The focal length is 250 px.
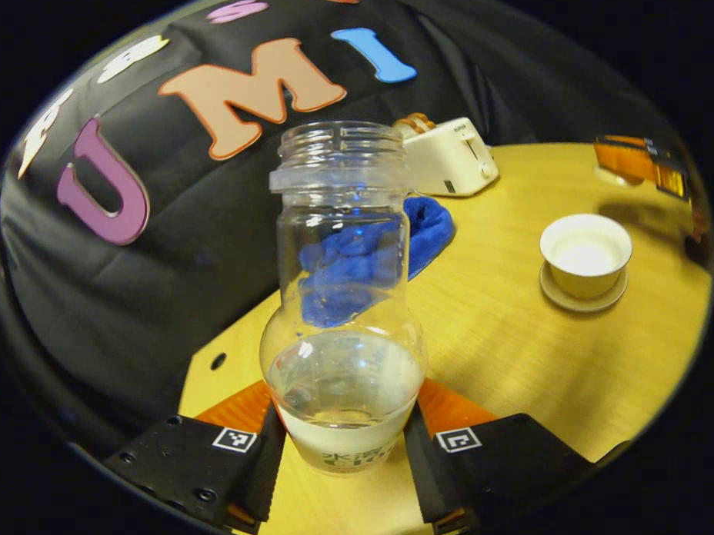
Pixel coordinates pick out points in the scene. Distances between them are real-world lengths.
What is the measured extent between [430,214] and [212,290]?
46.4 centimetres

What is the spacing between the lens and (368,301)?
0.263 ft

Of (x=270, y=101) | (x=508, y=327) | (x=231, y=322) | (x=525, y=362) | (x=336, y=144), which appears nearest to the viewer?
(x=336, y=144)

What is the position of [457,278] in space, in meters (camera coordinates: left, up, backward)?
(-0.117, -0.014, -0.270)

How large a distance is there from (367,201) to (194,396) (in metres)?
0.54

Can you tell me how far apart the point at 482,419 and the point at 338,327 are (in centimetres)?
8.3

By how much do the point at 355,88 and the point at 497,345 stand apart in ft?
2.08

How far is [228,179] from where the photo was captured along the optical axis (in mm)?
406

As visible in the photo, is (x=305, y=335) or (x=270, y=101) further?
(x=270, y=101)

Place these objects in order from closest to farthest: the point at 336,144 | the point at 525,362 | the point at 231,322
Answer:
the point at 336,144 → the point at 525,362 → the point at 231,322

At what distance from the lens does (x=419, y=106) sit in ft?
1.68

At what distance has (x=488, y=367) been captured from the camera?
162 mm

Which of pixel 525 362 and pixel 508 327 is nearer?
pixel 525 362

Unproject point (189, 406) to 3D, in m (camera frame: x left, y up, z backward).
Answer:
(0.331, -0.315, -0.331)

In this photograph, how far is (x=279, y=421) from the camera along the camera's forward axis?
94 mm

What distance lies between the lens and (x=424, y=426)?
83 mm

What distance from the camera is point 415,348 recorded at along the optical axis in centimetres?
8.7

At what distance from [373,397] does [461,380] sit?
125 millimetres

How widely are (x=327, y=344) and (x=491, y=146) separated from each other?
0.82 metres

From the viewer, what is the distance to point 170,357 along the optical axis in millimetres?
445

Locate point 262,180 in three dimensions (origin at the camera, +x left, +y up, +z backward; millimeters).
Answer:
(186, 199, -438)

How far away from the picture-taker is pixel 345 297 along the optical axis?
79 millimetres

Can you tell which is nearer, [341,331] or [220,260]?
[341,331]
